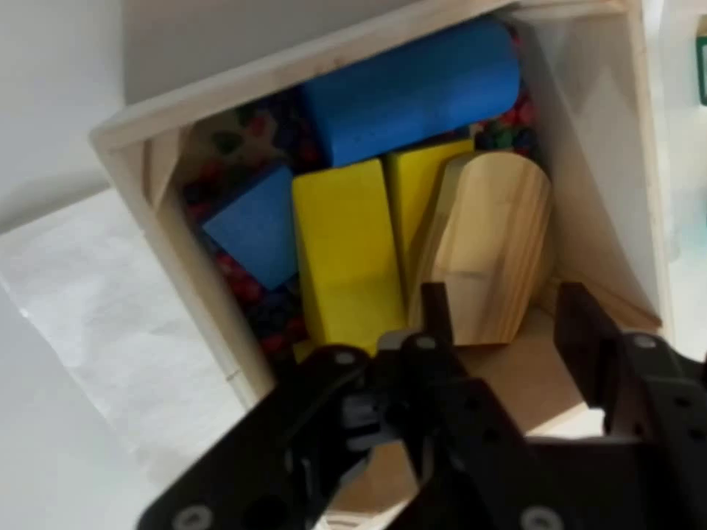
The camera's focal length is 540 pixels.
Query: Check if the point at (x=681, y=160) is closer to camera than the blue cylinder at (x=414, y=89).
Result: no
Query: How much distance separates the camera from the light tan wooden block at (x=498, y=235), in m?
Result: Roughly 0.184 m from the viewpoint.
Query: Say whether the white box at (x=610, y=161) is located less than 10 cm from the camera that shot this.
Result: no
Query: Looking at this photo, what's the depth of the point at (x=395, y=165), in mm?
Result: Looks like 166 mm.
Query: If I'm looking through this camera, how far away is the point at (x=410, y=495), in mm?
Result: The point at (x=410, y=495) sits about 166 mm away.
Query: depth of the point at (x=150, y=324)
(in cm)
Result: 19.1 cm.
